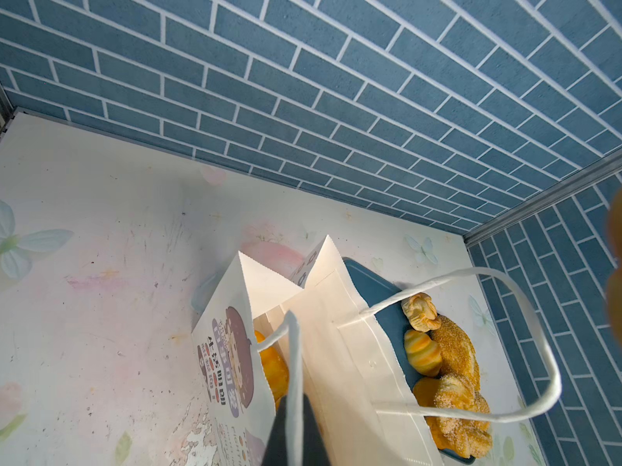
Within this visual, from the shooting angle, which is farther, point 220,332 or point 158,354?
point 158,354

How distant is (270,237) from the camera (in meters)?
0.530

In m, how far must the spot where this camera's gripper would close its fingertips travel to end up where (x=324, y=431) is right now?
0.209

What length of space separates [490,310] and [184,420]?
911 mm

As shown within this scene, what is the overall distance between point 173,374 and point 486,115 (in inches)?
27.33

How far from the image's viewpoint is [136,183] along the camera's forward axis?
1.460 feet

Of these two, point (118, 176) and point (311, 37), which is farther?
point (118, 176)

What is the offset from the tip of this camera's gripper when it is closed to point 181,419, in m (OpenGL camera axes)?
(-0.164, -0.172, -0.228)

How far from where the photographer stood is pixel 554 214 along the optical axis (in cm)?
78.4

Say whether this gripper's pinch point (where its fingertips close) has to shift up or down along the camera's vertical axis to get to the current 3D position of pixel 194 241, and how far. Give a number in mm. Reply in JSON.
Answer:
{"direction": "up", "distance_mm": 43}

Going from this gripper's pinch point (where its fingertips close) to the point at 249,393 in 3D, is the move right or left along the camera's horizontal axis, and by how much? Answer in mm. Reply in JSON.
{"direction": "left", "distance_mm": 31}

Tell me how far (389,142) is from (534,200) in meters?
0.532

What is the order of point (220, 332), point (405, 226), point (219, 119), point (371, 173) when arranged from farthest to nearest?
point (405, 226) > point (371, 173) > point (219, 119) > point (220, 332)

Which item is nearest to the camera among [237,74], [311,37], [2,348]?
[2,348]

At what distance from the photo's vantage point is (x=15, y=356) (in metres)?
0.270

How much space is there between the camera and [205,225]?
0.470 metres

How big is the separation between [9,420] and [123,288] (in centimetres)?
16.8

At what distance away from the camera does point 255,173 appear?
60.5 cm

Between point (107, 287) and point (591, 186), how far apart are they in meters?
1.086

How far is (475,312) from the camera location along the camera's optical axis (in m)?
0.759

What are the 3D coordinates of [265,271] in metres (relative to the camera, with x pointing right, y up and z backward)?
(-0.038, -0.030, -0.207)

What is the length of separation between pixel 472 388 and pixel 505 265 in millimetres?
499

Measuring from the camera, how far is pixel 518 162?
680 mm

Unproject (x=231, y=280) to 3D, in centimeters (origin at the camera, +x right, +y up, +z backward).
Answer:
(-5.9, -3.3, -18.6)

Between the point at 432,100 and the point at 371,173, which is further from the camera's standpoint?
the point at 371,173

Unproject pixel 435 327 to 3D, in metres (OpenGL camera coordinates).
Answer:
(0.261, -0.190, -0.562)

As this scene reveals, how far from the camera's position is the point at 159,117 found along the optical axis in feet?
1.540
